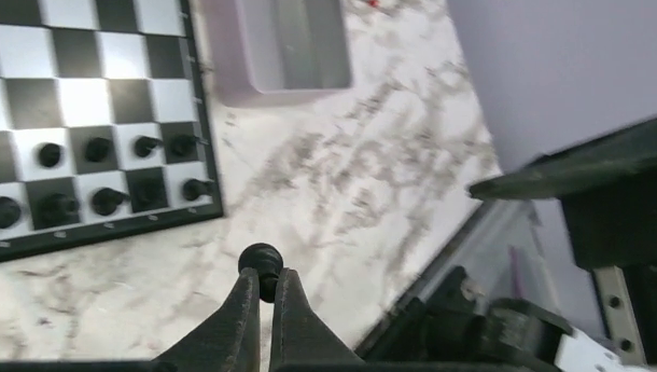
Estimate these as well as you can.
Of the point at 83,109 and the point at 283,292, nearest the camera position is the point at 283,292.
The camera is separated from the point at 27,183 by 274 mm.
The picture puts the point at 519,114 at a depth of 690 mm.
